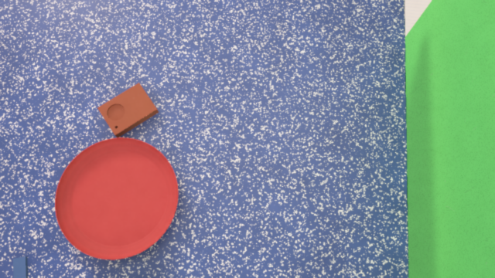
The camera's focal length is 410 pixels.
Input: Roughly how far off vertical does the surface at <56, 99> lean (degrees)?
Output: 90 degrees
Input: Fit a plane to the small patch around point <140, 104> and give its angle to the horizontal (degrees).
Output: 0 degrees
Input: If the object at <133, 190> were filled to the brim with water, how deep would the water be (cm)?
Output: 1.6 cm
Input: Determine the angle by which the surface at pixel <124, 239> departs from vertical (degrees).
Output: 90 degrees
